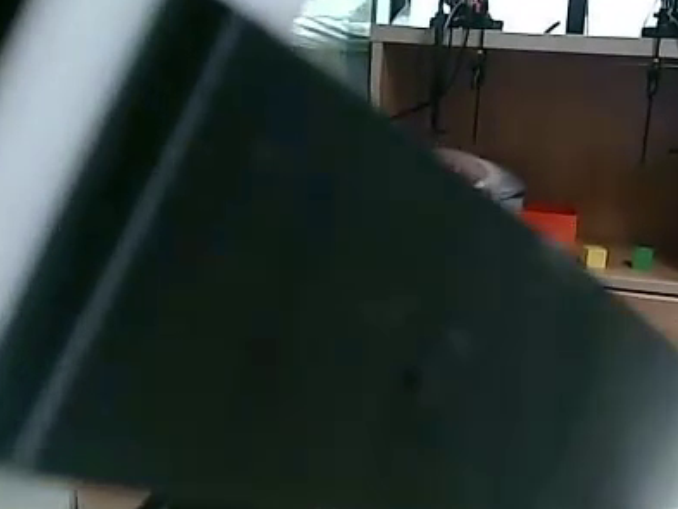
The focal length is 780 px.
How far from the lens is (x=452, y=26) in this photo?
134.1 centimetres

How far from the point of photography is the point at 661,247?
1.71 m

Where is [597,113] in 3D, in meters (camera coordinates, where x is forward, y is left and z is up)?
(1.688, -0.574, 0.316)

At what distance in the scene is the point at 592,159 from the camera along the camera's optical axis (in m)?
1.73

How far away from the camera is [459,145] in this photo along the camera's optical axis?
181.6 cm

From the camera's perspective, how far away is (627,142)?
1.68 meters

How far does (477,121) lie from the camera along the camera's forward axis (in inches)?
70.26

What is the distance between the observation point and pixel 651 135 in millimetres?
1637

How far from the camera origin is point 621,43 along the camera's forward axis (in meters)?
1.29

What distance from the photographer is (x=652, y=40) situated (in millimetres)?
1264
